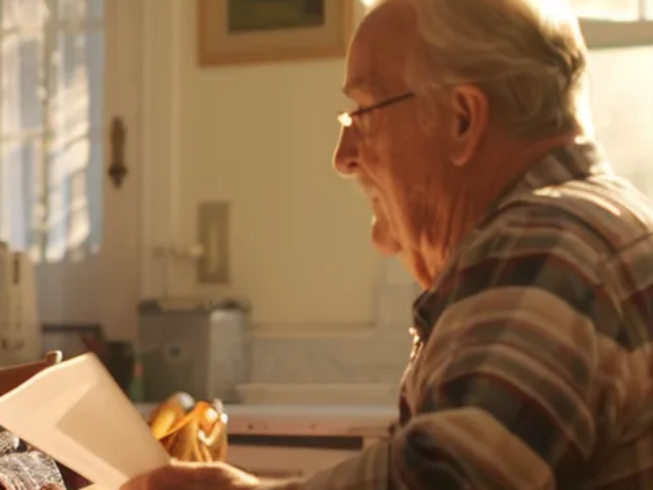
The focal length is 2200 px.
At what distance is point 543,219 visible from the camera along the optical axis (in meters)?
1.45

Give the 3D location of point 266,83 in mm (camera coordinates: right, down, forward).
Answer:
(-120, -323, 4425)

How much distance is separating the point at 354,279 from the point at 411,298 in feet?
0.45

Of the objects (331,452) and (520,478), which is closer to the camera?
(520,478)

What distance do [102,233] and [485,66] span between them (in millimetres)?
3077

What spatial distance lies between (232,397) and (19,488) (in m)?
2.20

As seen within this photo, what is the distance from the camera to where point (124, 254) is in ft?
14.9

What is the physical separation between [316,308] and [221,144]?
0.39 m

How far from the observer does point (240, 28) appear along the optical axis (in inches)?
175

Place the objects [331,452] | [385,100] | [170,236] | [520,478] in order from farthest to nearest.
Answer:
1. [170,236]
2. [331,452]
3. [385,100]
4. [520,478]

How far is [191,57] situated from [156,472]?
3.03m

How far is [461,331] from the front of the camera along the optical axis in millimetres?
1405

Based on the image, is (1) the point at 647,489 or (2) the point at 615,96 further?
(2) the point at 615,96

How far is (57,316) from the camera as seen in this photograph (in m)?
4.63

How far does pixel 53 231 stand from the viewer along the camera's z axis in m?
4.66

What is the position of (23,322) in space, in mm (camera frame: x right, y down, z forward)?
(-612, 156, 4424)

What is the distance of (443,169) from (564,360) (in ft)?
0.85

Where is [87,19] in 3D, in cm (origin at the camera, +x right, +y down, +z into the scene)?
(-50, -48, 465)

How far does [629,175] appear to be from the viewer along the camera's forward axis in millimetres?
4282

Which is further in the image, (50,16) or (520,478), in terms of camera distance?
(50,16)

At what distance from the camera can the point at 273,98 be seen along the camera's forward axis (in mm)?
4419

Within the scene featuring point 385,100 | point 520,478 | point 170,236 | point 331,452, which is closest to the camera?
point 520,478

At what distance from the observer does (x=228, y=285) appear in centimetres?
447
